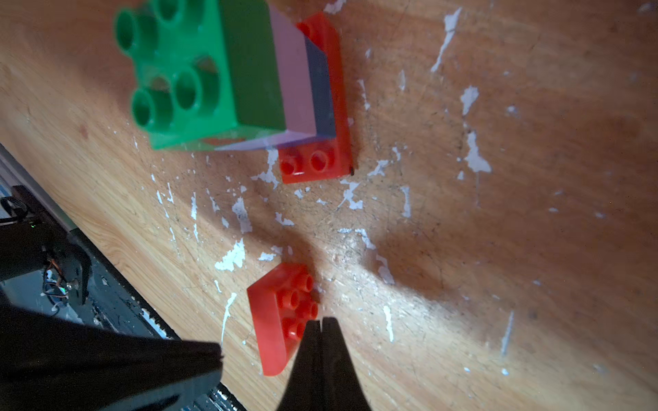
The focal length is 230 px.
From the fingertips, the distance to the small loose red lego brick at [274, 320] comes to 3 cm.
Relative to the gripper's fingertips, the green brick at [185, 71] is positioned 3 cm left, 9 cm up and 1 cm back.
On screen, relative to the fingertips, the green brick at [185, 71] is higher.
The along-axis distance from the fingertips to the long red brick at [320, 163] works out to 4 cm.
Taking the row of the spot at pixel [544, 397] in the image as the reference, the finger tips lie above it.
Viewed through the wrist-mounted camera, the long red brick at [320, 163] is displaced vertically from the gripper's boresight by 6 cm up.
